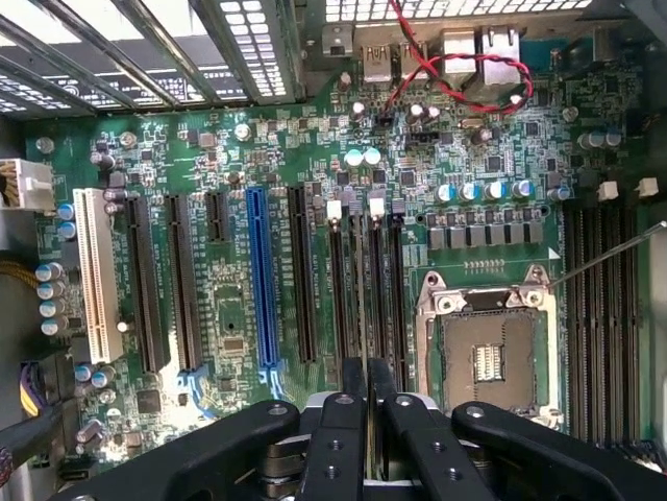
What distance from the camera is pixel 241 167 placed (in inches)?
8.35

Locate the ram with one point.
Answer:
(361, 292)

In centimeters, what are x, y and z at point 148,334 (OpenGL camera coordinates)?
(-9.4, -4.0, -20.8)

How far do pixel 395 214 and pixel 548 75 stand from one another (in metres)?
0.111

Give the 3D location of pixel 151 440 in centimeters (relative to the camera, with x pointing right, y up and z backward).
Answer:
(-9.8, -10.0, -22.0)

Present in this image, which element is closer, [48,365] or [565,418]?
[48,365]

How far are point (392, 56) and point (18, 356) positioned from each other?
23.9cm

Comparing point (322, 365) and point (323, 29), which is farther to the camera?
point (322, 365)

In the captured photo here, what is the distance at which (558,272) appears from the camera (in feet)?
0.721

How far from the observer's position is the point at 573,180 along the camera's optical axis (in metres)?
0.217

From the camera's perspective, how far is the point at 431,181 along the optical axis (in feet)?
0.704

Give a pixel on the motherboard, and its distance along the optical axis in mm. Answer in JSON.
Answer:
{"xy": [261, 168], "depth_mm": 212}

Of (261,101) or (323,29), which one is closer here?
(323,29)

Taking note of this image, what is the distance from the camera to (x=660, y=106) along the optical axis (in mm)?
208

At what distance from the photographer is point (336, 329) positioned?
0.217 meters

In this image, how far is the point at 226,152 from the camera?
0.211 metres

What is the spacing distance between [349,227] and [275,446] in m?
0.130

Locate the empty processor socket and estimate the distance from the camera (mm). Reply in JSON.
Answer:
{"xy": [484, 356], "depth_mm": 220}

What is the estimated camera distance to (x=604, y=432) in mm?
226

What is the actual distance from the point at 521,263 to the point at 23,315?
26.0 centimetres
